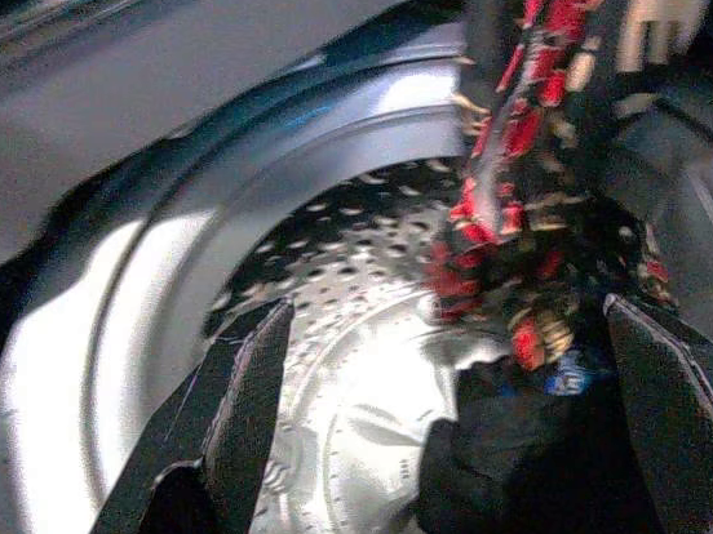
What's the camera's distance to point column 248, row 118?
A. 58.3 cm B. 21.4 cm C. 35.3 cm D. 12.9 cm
C
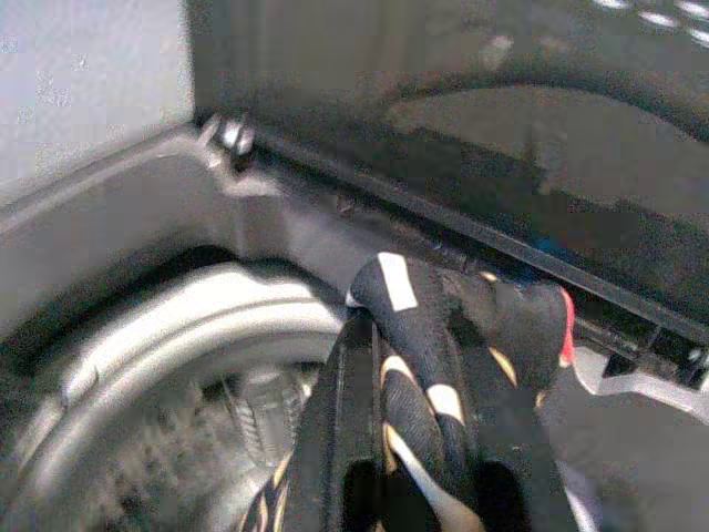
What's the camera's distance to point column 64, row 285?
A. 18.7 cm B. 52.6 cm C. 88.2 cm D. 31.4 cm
D
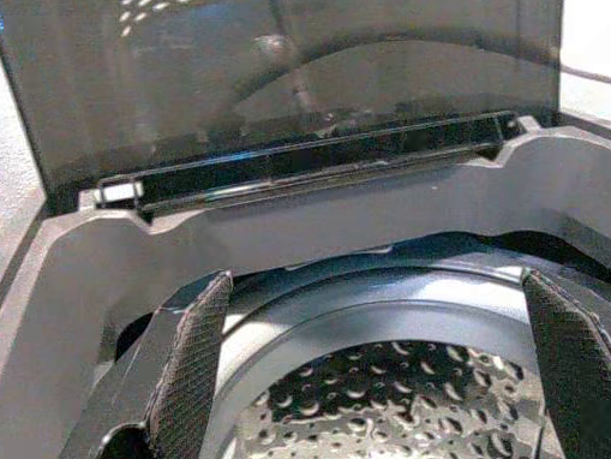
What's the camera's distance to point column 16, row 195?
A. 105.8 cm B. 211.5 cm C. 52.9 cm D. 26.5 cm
C
